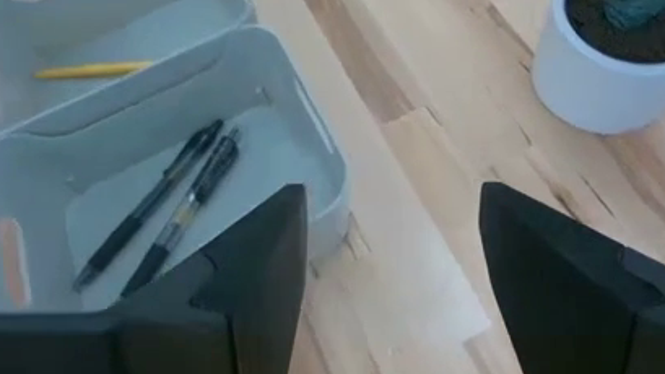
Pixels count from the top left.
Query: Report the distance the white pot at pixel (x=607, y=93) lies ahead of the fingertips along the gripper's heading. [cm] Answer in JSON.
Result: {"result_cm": 21.0}
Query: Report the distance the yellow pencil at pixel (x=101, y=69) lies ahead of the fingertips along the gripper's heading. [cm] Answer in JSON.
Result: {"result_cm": 31.9}
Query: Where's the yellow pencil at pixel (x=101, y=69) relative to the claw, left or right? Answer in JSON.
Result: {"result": "left"}
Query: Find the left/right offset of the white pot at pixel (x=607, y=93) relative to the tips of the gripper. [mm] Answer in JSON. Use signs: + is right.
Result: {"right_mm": 151}
